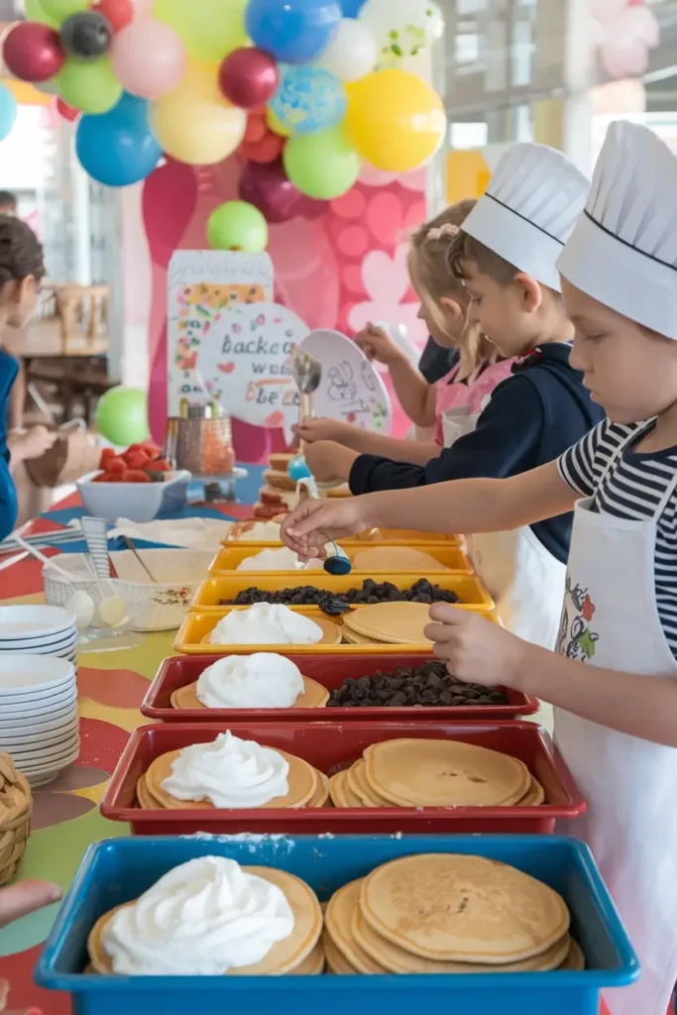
- the chocolate chip pile seen at (347, 598) z distance from camera (feet): 5.4
- farther object (pixel (534, 754) | the orange serving tray seen at (213, 616)): orange serving tray seen at (213, 616)
- the red serving tray seen at (333, 758) ↔ the orange serving tray seen at (213, 616) distance (feet): 1.1
- closer: the red serving tray seen at (333, 758) or pixel (543, 195): red serving tray seen at (333, 758)
